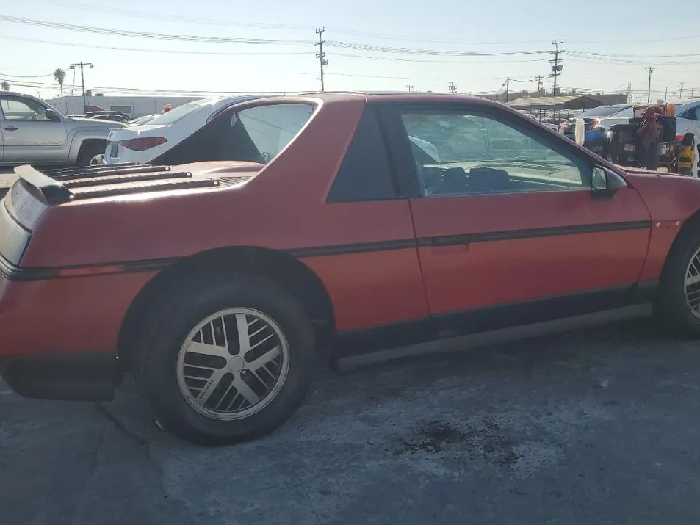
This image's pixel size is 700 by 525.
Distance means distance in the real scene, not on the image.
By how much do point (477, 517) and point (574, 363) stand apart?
174 cm

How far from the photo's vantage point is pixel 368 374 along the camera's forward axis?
12.7 ft

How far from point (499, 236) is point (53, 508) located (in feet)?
7.64

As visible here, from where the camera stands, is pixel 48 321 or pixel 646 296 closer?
pixel 48 321

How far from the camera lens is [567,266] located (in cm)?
367

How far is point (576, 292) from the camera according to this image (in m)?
3.74

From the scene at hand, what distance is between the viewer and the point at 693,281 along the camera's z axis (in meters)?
4.12

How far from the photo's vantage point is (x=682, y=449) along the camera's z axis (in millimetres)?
2935

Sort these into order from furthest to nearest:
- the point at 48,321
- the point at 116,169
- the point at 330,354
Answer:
1. the point at 116,169
2. the point at 330,354
3. the point at 48,321

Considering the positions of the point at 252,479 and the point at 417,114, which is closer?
the point at 252,479

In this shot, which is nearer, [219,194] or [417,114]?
[219,194]

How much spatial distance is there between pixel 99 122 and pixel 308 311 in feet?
40.1

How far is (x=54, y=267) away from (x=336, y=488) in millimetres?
1404

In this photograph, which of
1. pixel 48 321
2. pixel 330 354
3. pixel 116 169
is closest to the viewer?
pixel 48 321

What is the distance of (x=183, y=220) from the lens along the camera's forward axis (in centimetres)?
284

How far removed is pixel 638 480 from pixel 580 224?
1.47 m

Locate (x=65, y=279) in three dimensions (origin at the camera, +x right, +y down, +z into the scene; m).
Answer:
(-1.11, 0.07, 2.66)

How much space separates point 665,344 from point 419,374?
5.33 feet

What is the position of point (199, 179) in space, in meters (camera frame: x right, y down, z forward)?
(-0.72, -0.40, 3.25)

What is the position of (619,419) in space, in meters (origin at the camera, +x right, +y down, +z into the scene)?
(1.28, 0.75, 3.22)

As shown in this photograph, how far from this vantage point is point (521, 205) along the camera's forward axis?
354 cm

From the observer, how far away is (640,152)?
7.54m

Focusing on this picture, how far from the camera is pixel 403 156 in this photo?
3.33m
